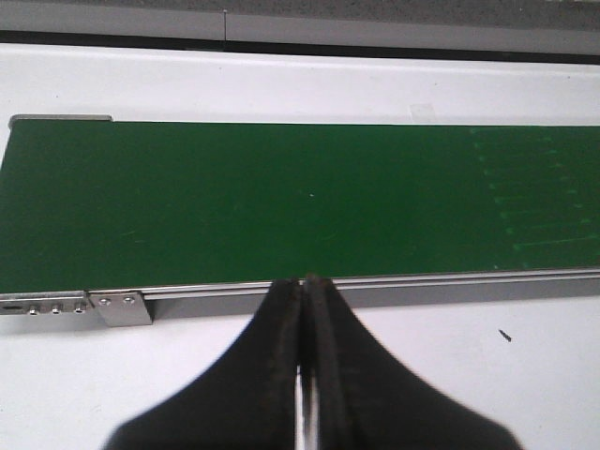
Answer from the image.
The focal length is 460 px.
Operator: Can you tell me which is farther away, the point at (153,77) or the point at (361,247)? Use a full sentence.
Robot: Between the point at (153,77) and the point at (361,247), the greater distance from the camera belongs to the point at (153,77).
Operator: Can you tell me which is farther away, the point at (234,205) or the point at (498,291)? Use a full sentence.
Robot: Between the point at (234,205) and the point at (498,291), the greater distance from the camera belongs to the point at (498,291).
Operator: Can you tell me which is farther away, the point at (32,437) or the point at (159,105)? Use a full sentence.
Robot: Between the point at (32,437) and the point at (159,105), the greater distance from the camera belongs to the point at (159,105).
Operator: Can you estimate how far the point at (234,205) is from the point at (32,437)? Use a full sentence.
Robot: The Euclidean distance from the point at (32,437) to the point at (234,205) measures 0.21 metres.
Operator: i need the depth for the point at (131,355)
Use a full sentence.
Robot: The camera sees the point at (131,355) at a depth of 0.36 metres.
